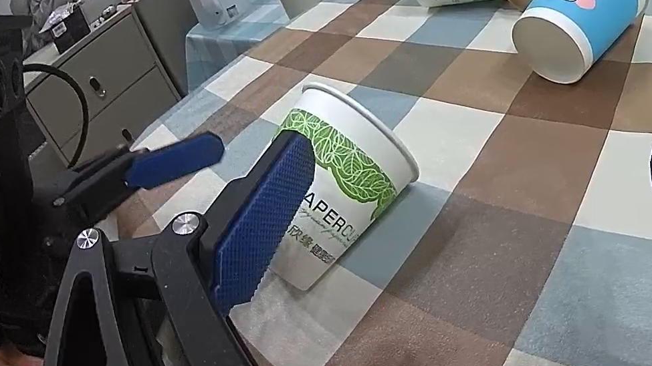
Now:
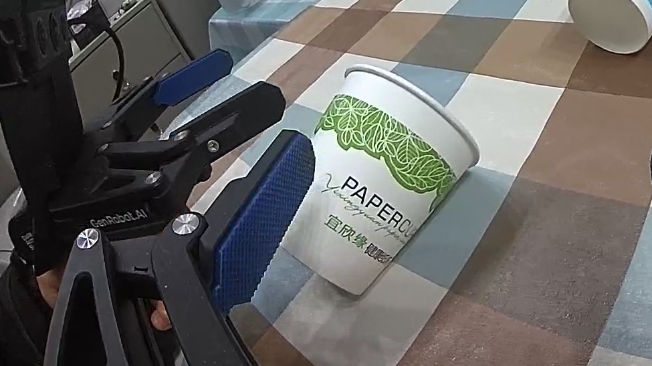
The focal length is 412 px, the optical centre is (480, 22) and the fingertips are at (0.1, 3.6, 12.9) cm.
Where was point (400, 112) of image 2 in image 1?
[347, 129]
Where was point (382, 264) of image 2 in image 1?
[325, 263]
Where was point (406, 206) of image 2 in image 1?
[349, 213]
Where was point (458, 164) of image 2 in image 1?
[398, 179]
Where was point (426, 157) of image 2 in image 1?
[369, 170]
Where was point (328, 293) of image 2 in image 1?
[278, 288]
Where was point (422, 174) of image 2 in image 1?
[364, 185]
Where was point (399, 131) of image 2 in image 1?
[346, 146]
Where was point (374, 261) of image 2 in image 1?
[319, 260]
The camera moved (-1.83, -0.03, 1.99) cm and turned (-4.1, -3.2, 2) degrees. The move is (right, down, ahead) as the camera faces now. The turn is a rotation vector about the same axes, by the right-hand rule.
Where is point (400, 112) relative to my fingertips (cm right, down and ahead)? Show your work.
Same point in image 1: (347, 129)
Lens distortion: too large to triangulate
Depth ≈ 16.4 cm
Right of the camera ≈ -3.3 cm
Down from the camera ≈ 3.7 cm
Offset = (right, down, depth) - fingertips = (-3.3, 3.7, 16.4) - (0.1, 3.6, 12.9) = (-3.4, 0.1, 3.5) cm
Is that point where the fingertips would close? no
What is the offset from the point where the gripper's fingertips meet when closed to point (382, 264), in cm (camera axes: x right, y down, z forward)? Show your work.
Same point in image 1: (325, 263)
Lens distortion: too large to triangulate
Depth ≈ 14.9 cm
Right of the camera ≈ -4.2 cm
Down from the camera ≈ 10.3 cm
Offset = (right, down, depth) - fingertips = (-4.2, 10.3, 14.9) - (0.1, 3.6, 12.9) = (-4.3, 6.7, 2.0) cm
Is that point where the fingertips would close? no
